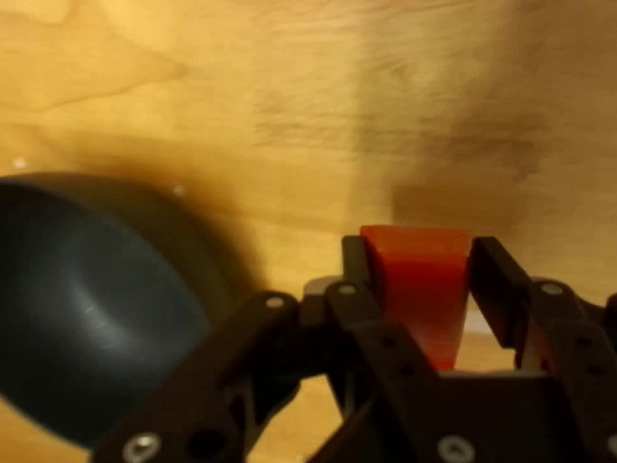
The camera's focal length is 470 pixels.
- the surface at column 604, row 80 / the orange block at pixel column 424, row 298 distance (inches): 5
- distance from the surface at column 94, row 157 to the surface at column 137, row 21 (inches): 3
- the surface at column 590, row 90 ↔ the surface at column 251, row 45 distance (inches): 6
- the orange block at pixel column 424, row 298 camera distance (inches): 6
- the surface at column 137, row 21/the surface at column 590, row 90 closer to camera: surface at column 590, row 90
- the surface at column 94, row 157 range from camera (inches): 11
- the surface at column 139, row 198 distance from lens (inches): 9
